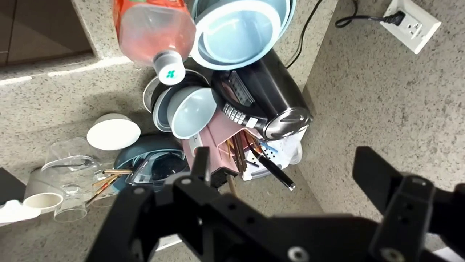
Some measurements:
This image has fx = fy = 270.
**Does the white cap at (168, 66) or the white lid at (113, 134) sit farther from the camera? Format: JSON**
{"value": "white lid"}

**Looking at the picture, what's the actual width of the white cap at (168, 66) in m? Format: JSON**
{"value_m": 0.030}

